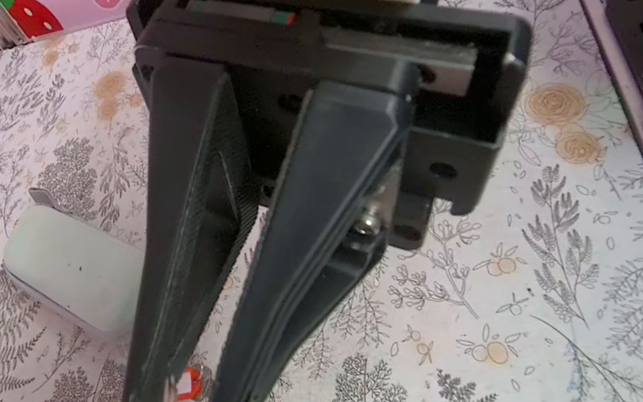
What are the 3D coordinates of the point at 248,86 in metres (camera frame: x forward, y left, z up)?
(0.133, 0.019, 0.027)

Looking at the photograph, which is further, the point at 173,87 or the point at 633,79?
the point at 633,79

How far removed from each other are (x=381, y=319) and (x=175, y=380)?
11.73 inches

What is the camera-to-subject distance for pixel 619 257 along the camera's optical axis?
41.5cm

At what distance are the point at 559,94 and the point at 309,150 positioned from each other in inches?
16.24

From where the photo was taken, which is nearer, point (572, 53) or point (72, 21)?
point (572, 53)

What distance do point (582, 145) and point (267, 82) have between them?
38.2 centimetres

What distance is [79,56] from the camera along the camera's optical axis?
65.2 centimetres

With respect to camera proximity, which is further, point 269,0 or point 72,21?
point 72,21

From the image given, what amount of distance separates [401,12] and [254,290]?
6.9 cm

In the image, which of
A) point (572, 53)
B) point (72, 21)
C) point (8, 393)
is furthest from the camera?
point (72, 21)

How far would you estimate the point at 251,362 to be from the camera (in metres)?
0.115

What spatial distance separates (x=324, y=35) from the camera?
5.14 inches

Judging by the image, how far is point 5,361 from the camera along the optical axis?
17.54 inches

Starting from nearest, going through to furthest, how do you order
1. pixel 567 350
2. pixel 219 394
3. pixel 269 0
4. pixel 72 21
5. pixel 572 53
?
pixel 219 394, pixel 269 0, pixel 567 350, pixel 572 53, pixel 72 21

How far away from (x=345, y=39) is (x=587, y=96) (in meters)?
0.398

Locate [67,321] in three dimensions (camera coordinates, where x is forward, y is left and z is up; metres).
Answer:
(0.455, 0.234, -0.107)

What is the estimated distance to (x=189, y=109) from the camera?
125mm

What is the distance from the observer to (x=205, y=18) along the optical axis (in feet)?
0.439

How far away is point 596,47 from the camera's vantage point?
49.8 cm

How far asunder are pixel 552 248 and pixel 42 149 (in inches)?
20.16

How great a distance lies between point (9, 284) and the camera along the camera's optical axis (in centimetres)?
48.7

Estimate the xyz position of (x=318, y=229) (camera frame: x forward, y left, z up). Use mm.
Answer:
(117, 2, -6)
